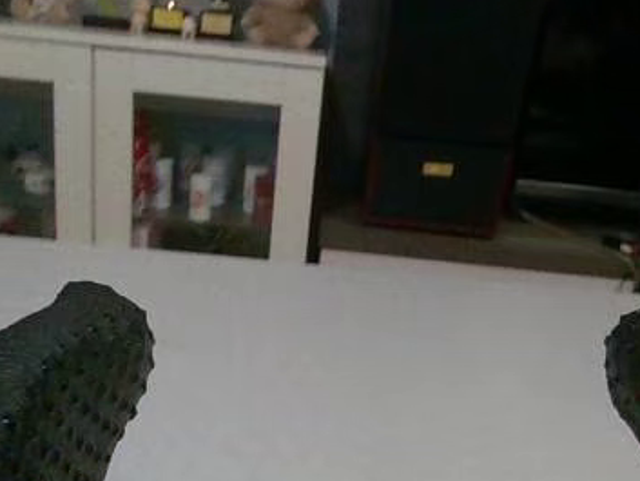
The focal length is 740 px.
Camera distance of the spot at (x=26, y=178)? The estimated depth of the spot at (x=26, y=178) from the camera is 1.204 meters.
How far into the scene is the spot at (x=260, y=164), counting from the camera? Measured from the camera, the spot at (x=260, y=164) is 1.191 meters away.
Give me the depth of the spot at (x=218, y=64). The camera depth at the spot at (x=218, y=64) is 1.137 meters.
